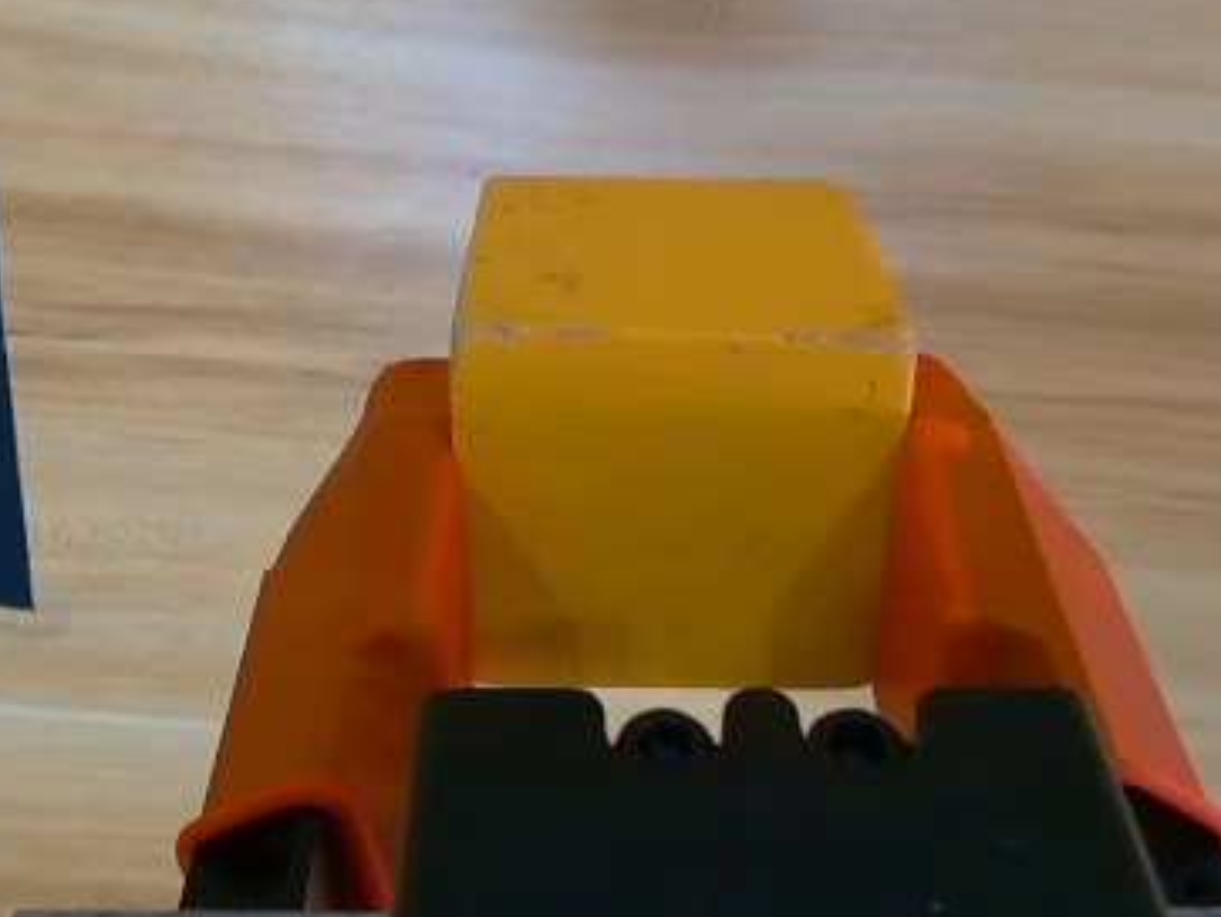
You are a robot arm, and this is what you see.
Query: To pick up the yellow cube @ 683,352, how wide is it across, in m? Leave out the unit.
Result: 0.041
Query: Report the depth value at the yellow cube @ 683,352. Use m. Leave out the unit.
Result: 0.120
